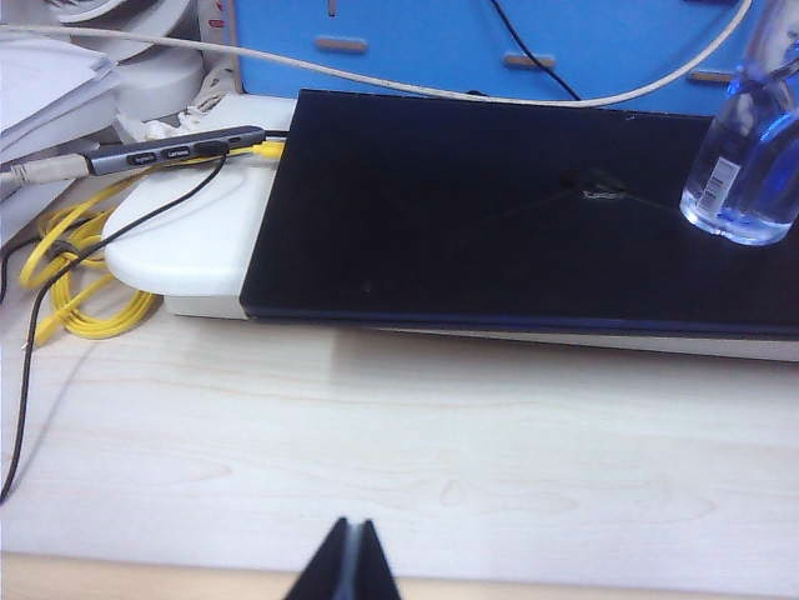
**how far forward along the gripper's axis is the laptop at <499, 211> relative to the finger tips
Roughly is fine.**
Still 22 cm.

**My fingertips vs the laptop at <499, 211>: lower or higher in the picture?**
The fingertips are lower in the picture.

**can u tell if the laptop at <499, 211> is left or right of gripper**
I'd say right.

